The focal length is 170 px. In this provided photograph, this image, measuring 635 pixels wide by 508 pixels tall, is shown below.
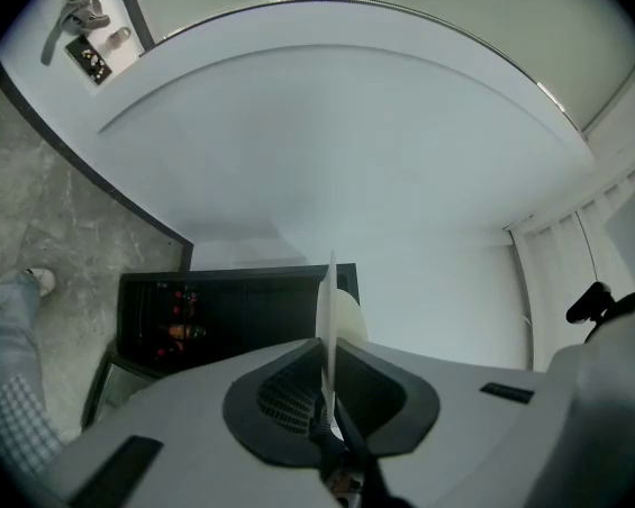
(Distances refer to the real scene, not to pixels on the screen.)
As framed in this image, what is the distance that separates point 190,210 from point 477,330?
1828mm

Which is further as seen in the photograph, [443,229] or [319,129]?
[443,229]

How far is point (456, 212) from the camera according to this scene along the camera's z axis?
29.24 inches

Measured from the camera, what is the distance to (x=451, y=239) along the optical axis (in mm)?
1011

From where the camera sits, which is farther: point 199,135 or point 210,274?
point 210,274

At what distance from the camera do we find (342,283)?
0.486m

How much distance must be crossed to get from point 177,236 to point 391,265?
4.088 feet

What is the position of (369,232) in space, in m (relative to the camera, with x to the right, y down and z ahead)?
(0.281, -0.120, 0.896)

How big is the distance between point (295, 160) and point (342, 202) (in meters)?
0.272

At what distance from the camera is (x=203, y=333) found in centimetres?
62.2

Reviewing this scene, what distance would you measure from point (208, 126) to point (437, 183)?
78.9 centimetres

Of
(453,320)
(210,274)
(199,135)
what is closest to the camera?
(199,135)

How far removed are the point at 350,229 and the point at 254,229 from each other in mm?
484

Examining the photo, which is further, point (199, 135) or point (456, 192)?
point (456, 192)

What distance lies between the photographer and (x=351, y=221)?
0.799 meters

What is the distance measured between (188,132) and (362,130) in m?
0.457

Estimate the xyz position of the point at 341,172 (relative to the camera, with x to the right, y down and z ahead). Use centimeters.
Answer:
(7.5, -26.8, 52.4)

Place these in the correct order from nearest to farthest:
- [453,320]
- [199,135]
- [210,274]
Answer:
[199,135], [210,274], [453,320]

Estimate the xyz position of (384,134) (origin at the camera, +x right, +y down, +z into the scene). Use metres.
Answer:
(0.180, -0.329, 0.388)

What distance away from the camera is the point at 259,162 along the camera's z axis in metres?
0.464

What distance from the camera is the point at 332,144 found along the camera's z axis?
424mm

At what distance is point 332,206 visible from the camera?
27.08 inches

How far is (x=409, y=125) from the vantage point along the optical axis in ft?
1.160
